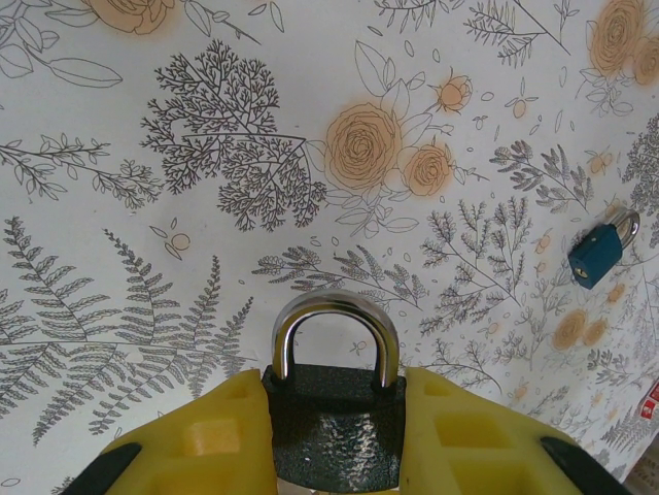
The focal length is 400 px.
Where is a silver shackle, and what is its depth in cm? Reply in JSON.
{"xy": [327, 301], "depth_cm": 8.3}
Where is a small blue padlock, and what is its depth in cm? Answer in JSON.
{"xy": [595, 255], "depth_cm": 28.4}
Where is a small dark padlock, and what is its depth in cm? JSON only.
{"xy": [337, 418], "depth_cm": 7.9}
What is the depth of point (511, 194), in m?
0.241
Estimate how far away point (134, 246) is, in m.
0.160
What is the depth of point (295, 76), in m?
0.162
